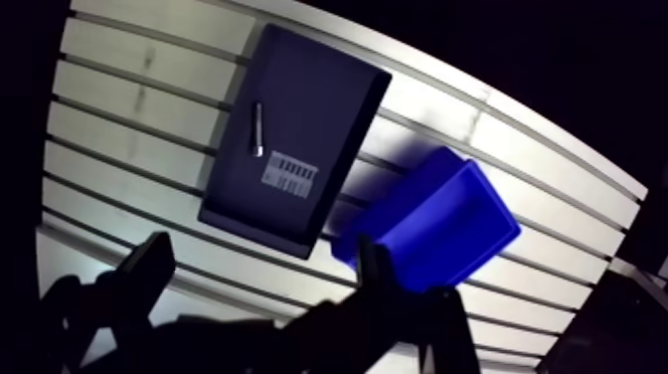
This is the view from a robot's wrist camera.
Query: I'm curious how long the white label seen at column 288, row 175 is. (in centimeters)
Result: 4.9 centimeters
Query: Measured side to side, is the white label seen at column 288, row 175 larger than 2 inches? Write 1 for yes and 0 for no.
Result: 0
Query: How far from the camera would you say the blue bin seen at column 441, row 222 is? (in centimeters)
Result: 42.4 centimeters
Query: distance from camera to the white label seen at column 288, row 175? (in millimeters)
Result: 390 millimeters
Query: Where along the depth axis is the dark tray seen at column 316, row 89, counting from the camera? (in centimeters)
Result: 35.9 centimeters
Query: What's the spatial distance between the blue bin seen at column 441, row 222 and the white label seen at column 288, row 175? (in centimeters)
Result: 18.1 centimeters
